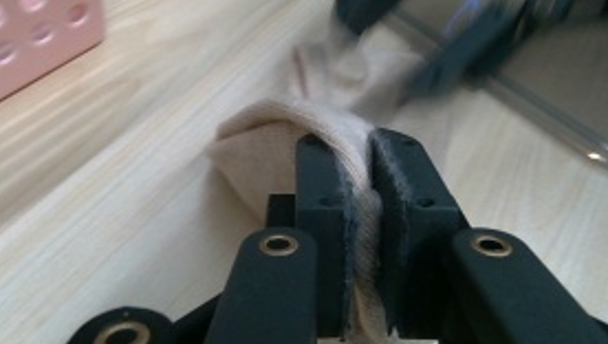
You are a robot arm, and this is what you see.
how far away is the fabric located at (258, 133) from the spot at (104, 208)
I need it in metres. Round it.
0.06 m.
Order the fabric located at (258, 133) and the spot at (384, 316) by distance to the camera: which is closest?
The spot at (384, 316).
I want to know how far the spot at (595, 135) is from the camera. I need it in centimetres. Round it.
23 cm.
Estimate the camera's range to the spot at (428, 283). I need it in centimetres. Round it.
8 cm.
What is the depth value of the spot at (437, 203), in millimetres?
79 mm.
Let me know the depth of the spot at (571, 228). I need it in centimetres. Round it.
20 cm.
